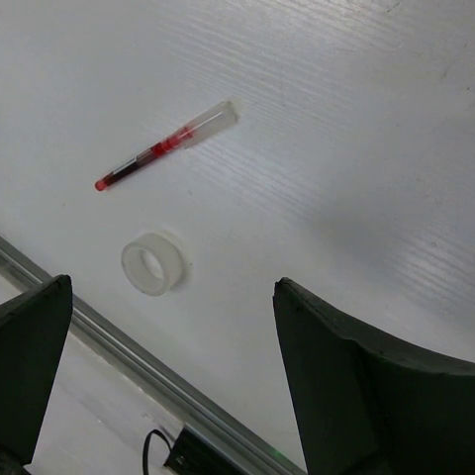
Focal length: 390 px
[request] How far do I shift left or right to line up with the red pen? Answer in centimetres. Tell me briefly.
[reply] Roughly 1.1 cm to the left.
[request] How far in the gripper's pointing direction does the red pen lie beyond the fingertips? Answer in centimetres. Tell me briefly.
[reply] Roughly 14.2 cm.
